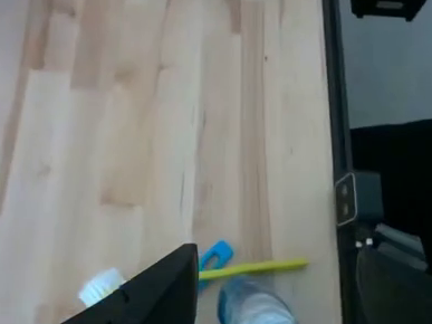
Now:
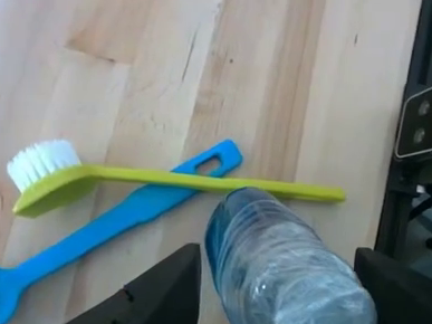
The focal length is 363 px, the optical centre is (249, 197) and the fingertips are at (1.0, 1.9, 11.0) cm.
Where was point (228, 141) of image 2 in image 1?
[220, 241]
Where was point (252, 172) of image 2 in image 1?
[242, 259]
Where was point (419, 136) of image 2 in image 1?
[346, 209]
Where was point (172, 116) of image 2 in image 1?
[179, 233]
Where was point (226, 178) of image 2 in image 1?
[224, 268]
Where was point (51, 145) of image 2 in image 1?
[105, 273]
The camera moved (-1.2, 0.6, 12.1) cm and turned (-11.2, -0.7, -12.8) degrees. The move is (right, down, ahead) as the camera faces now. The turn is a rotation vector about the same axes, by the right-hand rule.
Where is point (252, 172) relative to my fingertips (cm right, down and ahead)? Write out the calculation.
Same point in image 1: (242, 259)
Lens distortion: small
Corrected for the turn = (242, 259) rotated by (11.2, 0.7, 12.8) degrees = (241, 185)
Shift in y = 185 - 172 = 13 px
Pixels from centre = 185 - 197 = -12 px
Depth = (focal length * move down - pixels from centre * move ahead) / shift = (363 * 0.6 - (-12) * 12.1) / 13 = (217.8 - (-145.2)) / 13 = 363 / 13 = 27.9 cm
Right of the camera = (x - centre x) * depth / focal length = (252 - 249) * 27.9 / 363 = 0.2 cm
Down from the camera = (y - centre y) * depth / focal length = (172 - 197) * 27.9 / 363 = -1.9 cm
From the fingertips = (right, down, depth) - fingertips = (0.2, -1.9, 27.9) - (1.0, 1.9, 11.0) = (-0.8, -3.8, 16.9) cm
Between the fingers? no
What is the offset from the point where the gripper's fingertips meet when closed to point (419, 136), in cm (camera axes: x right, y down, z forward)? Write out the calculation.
Same point in image 1: (346, 209)
Lens distortion: small
Corrected for the turn = (346, 209) rotated by (11.2, 0.7, 12.8) degrees = (354, 160)
Shift in x = 354 - 419 = -65 px
Pixels from centre = 354 - 249 = 105 px
Depth = (focal length * move right - pixels from centre * move ahead) / shift = (363 * (-1.2) - 105 * 12.1) / (-65) = (-435.6 - 1270.5) / (-65) = -1706.1 / (-65) = 26.2 cm
Right of the camera = (x - centre x) * depth / focal length = (419 - 249) * 26.2 / 363 = 12.3 cm
Down from the camera = (y - centre y) * depth / focal length = (136 - 197) * 26.2 / 363 = -4.4 cm
From the fingertips = (right, down, depth) - fingertips = (12.3, -4.4, 26.2) - (1.0, 1.9, 11.0) = (11.3, -6.3, 15.2) cm
Between the fingers? no
